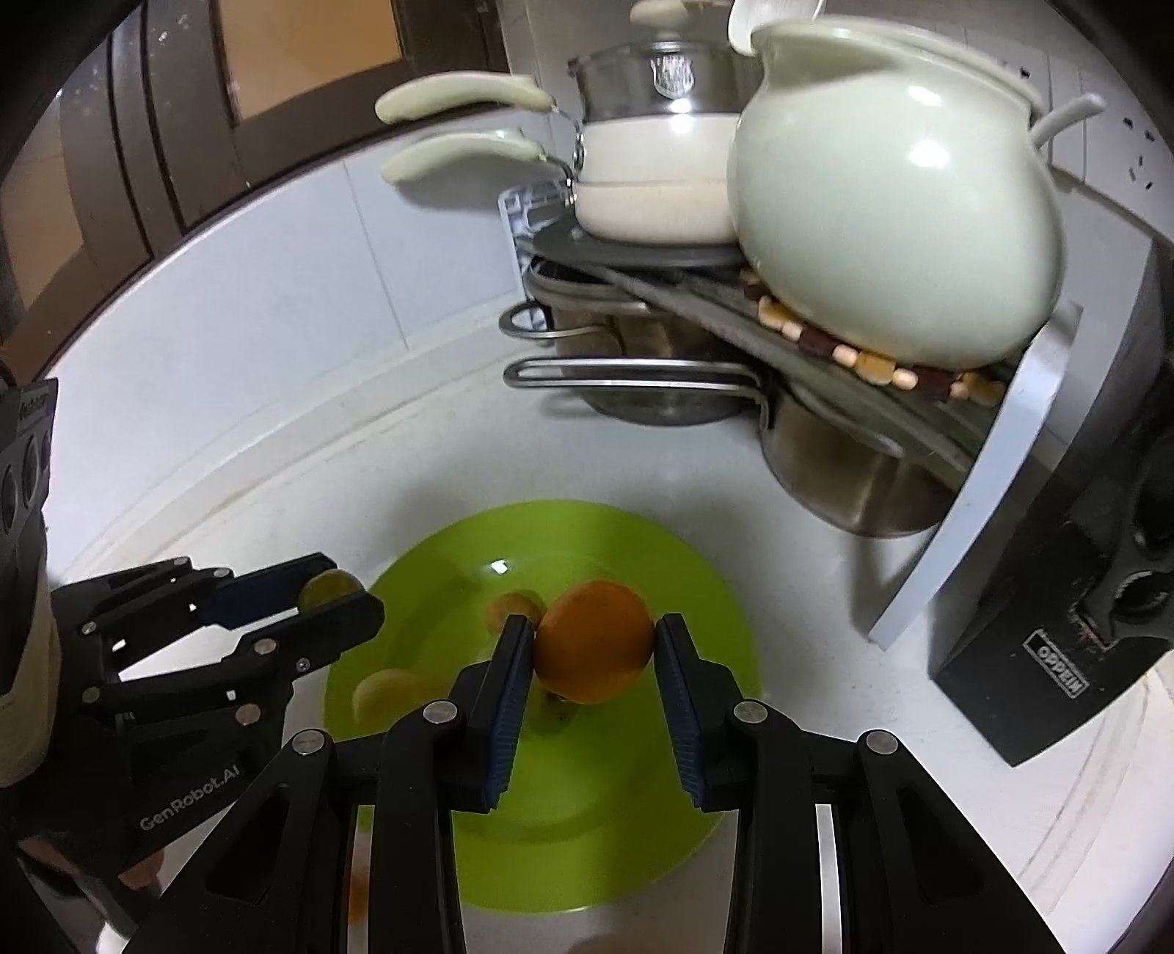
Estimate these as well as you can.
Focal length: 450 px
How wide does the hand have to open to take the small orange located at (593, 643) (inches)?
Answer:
around 1.2 inches
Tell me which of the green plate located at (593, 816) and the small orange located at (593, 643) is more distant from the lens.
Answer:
the green plate
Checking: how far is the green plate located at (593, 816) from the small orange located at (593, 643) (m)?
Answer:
around 0.111 meters
